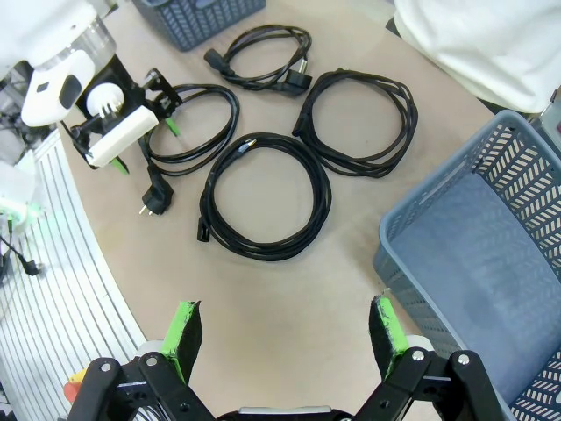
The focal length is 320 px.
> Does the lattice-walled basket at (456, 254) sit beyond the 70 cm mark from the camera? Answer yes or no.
no
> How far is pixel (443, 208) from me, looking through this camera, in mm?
366 mm
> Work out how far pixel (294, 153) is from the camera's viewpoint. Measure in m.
0.410 m
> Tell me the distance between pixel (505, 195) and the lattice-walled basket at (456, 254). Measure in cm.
11.1 cm
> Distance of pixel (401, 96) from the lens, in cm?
39.6 cm
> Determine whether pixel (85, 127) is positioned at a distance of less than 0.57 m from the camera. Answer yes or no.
yes
